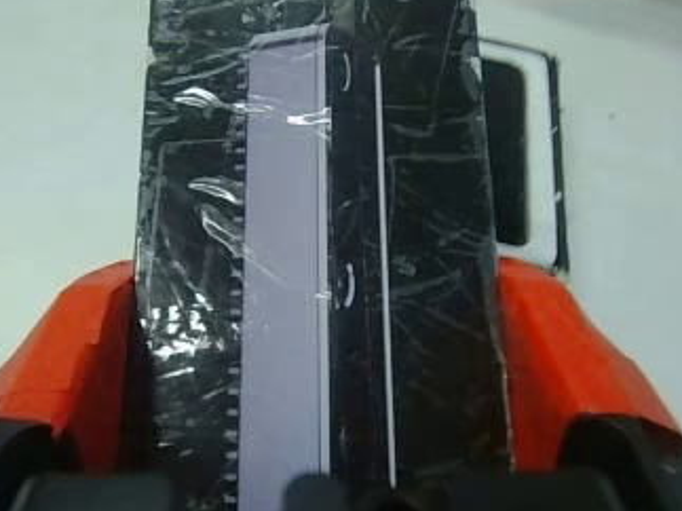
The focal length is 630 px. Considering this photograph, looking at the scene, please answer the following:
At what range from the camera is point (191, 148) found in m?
0.127

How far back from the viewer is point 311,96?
0.426ft

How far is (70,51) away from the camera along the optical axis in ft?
0.777

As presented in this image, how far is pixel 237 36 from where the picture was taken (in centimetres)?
13.8

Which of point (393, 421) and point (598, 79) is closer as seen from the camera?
point (393, 421)

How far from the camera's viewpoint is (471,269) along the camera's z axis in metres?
0.115

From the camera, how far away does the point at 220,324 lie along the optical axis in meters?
0.110

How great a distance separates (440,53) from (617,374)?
0.076 m

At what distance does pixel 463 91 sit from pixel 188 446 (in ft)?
0.283

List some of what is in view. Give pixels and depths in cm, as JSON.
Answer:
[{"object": "box", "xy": [535, 155], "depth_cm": 19.5}, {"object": "lid", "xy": [311, 229], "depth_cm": 11.6}]

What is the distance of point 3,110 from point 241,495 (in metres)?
0.169

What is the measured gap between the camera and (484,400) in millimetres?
105

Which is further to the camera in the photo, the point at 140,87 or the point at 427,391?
the point at 140,87

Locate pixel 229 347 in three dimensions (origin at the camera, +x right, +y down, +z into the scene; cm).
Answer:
(-1.9, 1.6, 10.8)

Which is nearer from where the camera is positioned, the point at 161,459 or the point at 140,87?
the point at 161,459

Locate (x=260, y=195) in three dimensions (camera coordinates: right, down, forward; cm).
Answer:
(-1.5, -1.1, 12.1)

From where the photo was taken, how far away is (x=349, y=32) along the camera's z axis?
0.138 m

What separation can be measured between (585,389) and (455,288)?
1.28 inches
